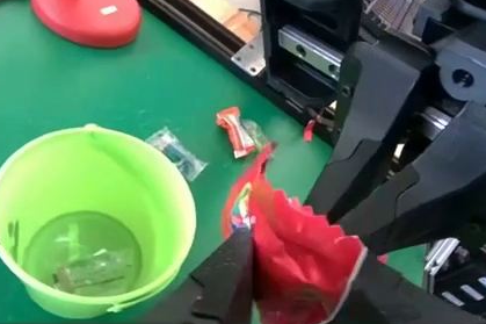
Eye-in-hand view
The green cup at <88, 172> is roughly 14.6 centimetres across.
